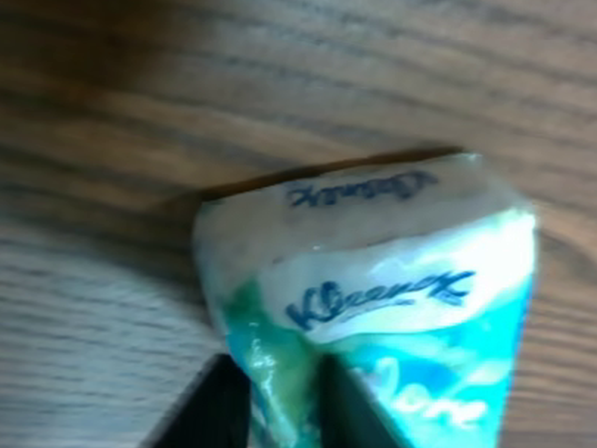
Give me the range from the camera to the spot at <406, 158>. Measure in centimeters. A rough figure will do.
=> Close to 9 cm.
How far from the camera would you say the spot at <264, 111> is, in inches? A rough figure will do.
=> 3 in from the camera.
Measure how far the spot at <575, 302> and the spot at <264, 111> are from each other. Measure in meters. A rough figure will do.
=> I'd say 0.10 m.
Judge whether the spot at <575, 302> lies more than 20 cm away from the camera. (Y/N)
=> N.
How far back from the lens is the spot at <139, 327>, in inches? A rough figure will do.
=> Roughly 4 in from the viewpoint.
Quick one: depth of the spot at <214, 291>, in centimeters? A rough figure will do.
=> I'd say 8 cm.
